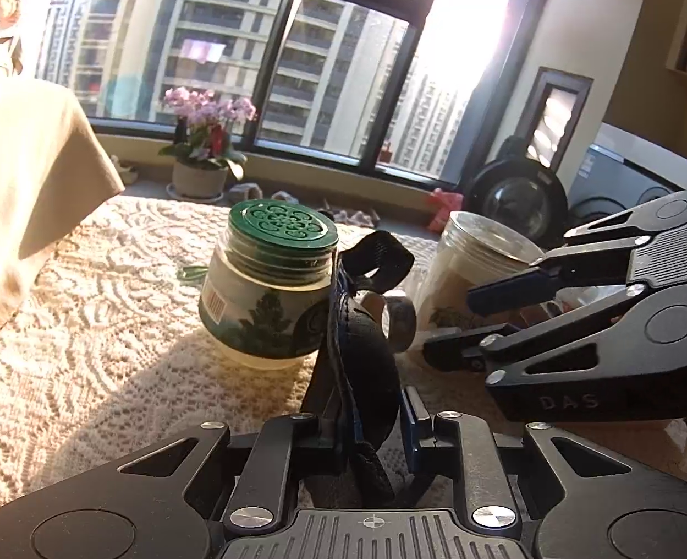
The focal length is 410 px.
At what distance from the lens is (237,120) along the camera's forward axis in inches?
68.04

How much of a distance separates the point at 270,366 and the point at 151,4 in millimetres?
2286

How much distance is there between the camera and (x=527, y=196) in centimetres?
169.6

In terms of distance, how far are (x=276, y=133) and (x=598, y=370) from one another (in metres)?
2.27

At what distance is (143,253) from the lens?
0.32 m

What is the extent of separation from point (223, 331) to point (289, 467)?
0.529ft

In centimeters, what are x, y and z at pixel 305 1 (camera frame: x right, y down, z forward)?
(-22.2, -145.3, 179.8)

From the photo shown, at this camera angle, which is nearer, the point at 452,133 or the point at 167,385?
the point at 167,385

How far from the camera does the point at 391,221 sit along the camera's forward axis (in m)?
2.32

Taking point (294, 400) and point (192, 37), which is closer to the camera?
point (294, 400)

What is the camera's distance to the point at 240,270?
0.22 meters

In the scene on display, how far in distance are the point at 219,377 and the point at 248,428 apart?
4.1cm

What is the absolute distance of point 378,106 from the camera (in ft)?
7.16

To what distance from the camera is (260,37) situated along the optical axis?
1.88 metres

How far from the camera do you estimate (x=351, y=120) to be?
7.305ft

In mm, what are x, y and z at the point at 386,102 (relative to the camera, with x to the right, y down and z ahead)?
(231, -997, 2156)

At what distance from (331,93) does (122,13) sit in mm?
1285

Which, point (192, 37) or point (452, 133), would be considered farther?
point (452, 133)

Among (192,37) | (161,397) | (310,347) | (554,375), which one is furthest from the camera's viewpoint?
(192,37)

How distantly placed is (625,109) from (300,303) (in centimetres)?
211.1

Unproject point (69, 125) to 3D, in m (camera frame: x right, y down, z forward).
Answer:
(-0.228, -0.129, 0.268)

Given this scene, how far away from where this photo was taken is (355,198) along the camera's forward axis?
229.9cm

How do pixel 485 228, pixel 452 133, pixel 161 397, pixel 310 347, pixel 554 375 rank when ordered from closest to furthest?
1. pixel 554 375
2. pixel 161 397
3. pixel 310 347
4. pixel 485 228
5. pixel 452 133
